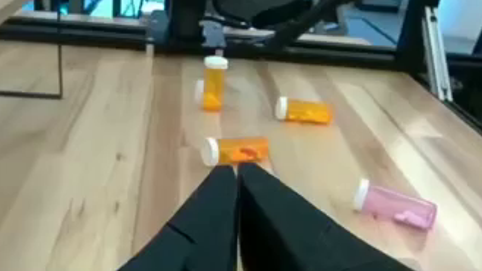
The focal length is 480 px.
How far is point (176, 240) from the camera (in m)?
0.07
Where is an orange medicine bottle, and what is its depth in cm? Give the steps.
Position in the image: (210, 85)
Opposite edges: (207, 110), (214, 57)
Apparent size = sqrt((214 - 207)^2 + (110 - 57)^2) = 53 px
True size: about 6.5 cm
Distance from the camera = focal length * true size / apparent size = 480 * 6.5 / 53 = 58.9 cm
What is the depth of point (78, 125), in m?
0.51
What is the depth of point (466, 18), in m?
3.63
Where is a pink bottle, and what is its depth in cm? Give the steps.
Position in the image: (409, 210)
Opposite edges: (356, 193), (433, 220)
Apparent size = sqrt((433 - 356)^2 + (220 - 193)^2) = 82 px
True size: about 6.5 cm
Distance from the camera = focal length * true size / apparent size = 480 * 6.5 / 82 = 38.0 cm
